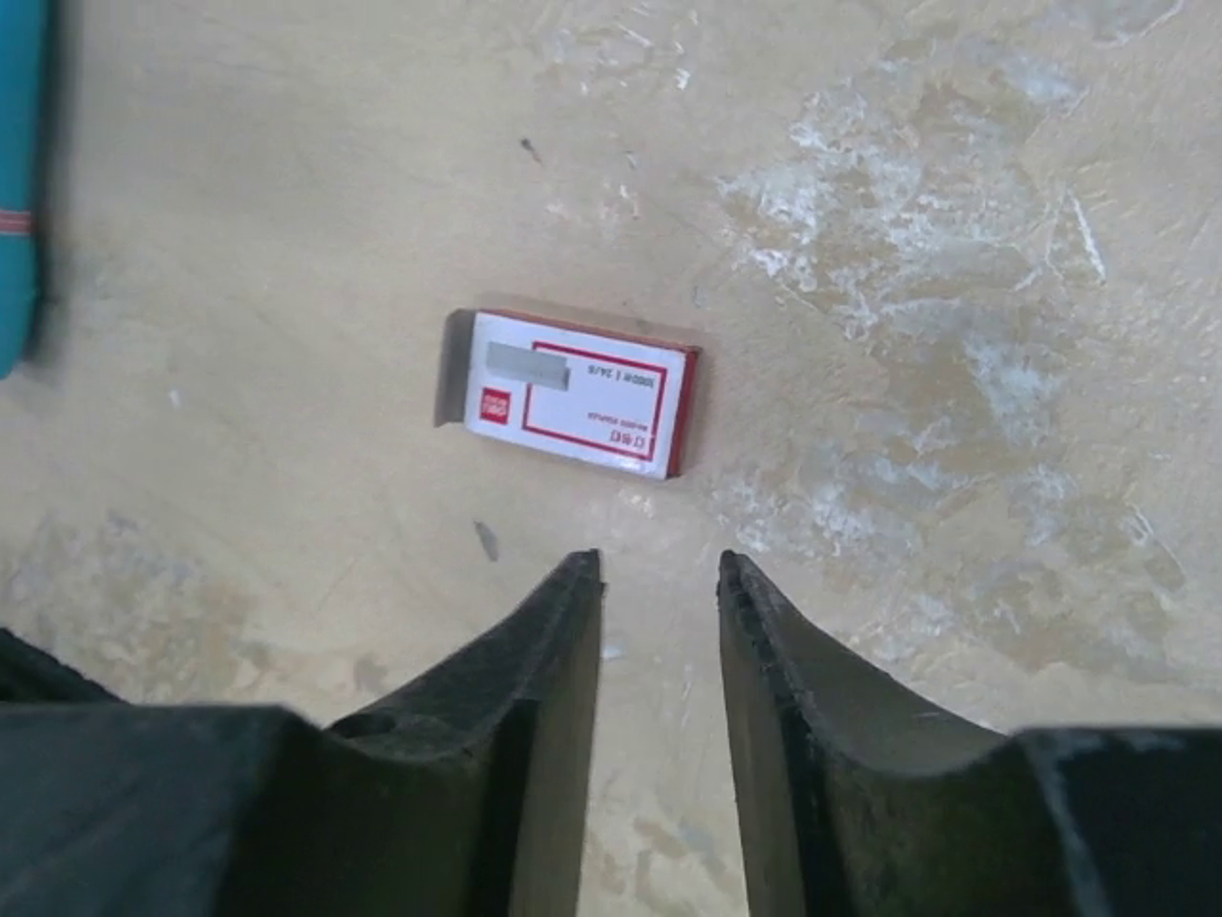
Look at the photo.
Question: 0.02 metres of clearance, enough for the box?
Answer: No.

